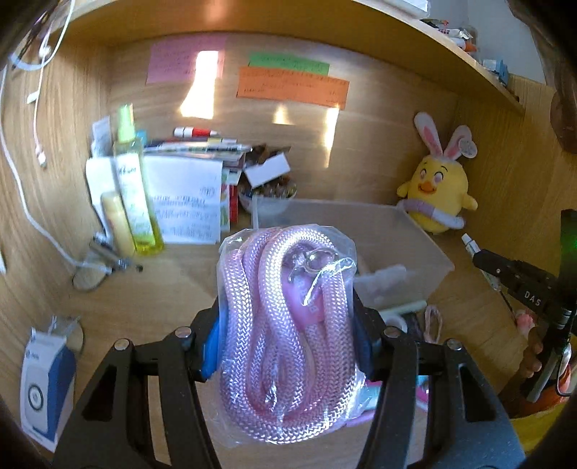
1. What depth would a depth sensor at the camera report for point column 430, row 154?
17.0 inches
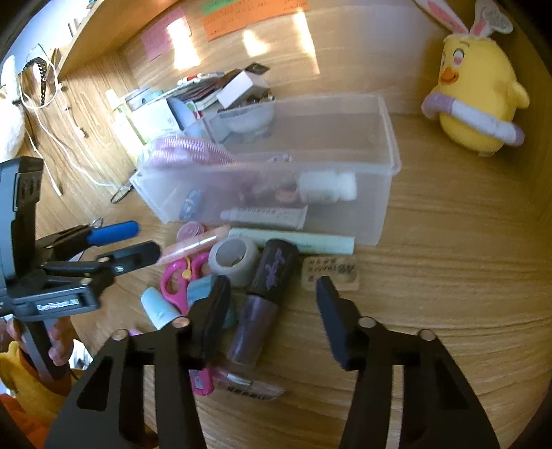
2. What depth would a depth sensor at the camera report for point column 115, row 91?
13.4 inches
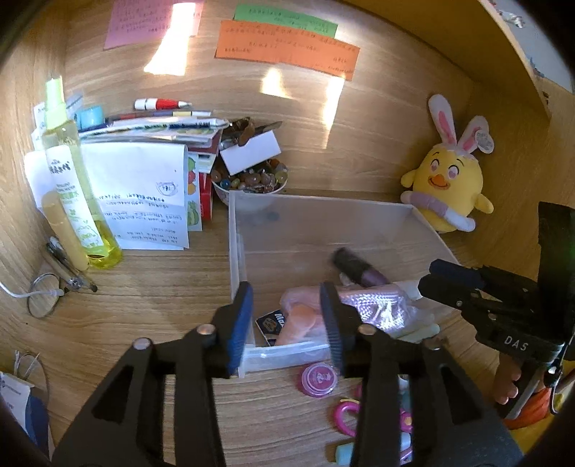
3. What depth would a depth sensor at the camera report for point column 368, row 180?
16.8 inches
